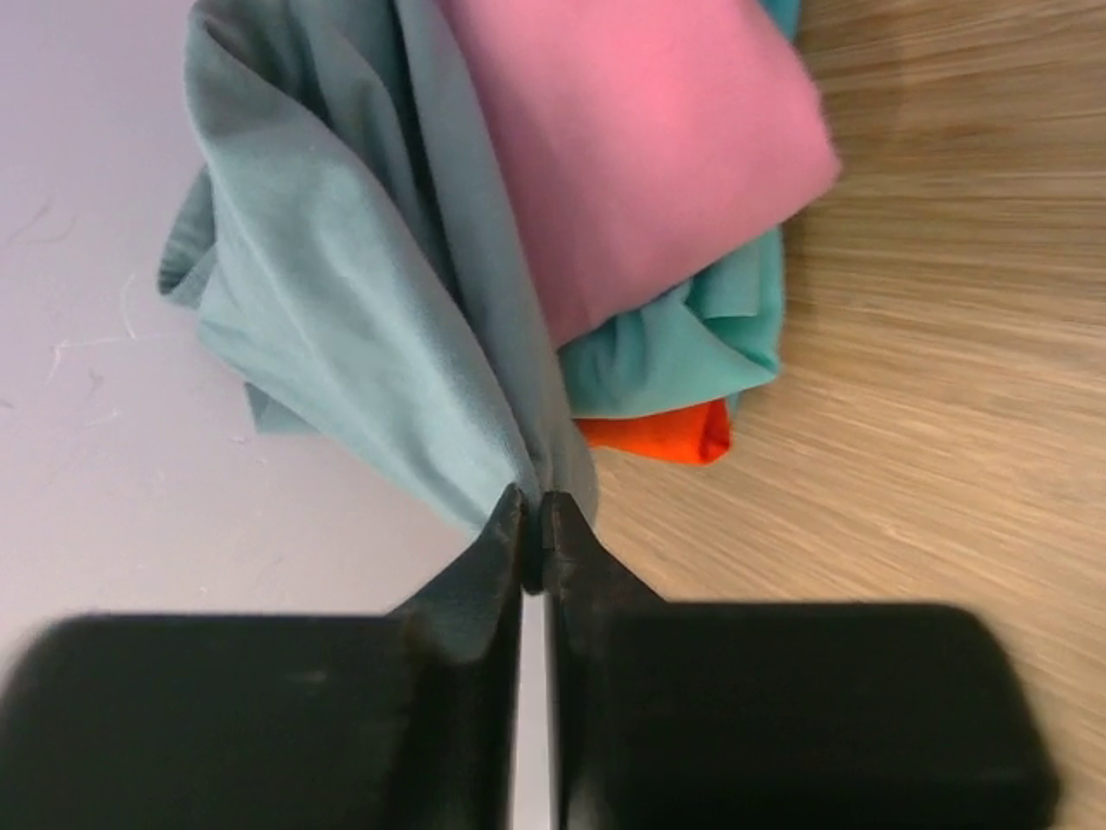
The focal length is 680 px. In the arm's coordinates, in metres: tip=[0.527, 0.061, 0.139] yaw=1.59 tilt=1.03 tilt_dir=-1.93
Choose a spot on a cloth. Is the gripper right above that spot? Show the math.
Cloth: at (343, 249)
Where the gripper would land: (874, 363)
Offset right in the image ~ -0.056 m
Offset up in the image ~ 0.044 m
Image right, in the arm's axes = (cos(yaw), sin(yaw)) = (cos(1.59), sin(1.59)) = (-0.019, 1.000)
Image up, in the arm's axes = (-sin(yaw), cos(yaw)) = (-1.000, -0.019)
Move = offset right * image right + offset up * image up = -0.056 * (-0.019, 1.000) + 0.044 * (-1.000, -0.019) = (-0.043, -0.057) m
Target = tip + move = (0.527, 0.061) + (-0.043, -0.057) = (0.484, 0.004) m
Length of the move = sqrt((-0.043)**2 + (-0.057)**2) = 0.071 m
Lined up (within 0.02 m)? 0.071 >= 0.02, so no
